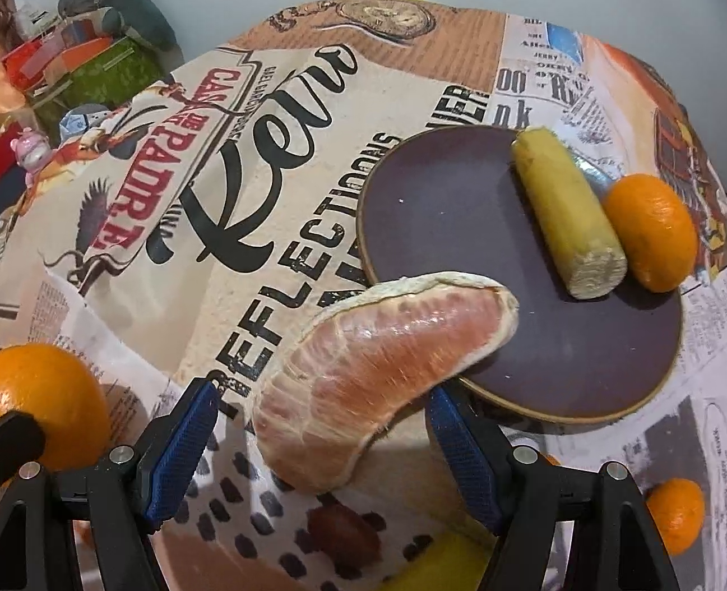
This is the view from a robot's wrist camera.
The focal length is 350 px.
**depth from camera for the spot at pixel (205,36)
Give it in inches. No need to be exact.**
The camera is separated from the spot at pixel (205,36) by 39 in.

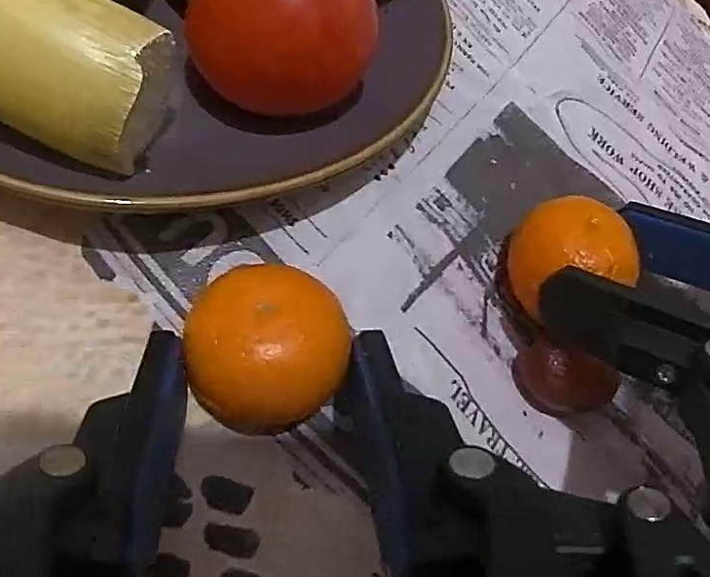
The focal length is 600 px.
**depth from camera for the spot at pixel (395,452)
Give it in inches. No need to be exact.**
The camera is separated from the spot at pixel (395,452) by 3 in.

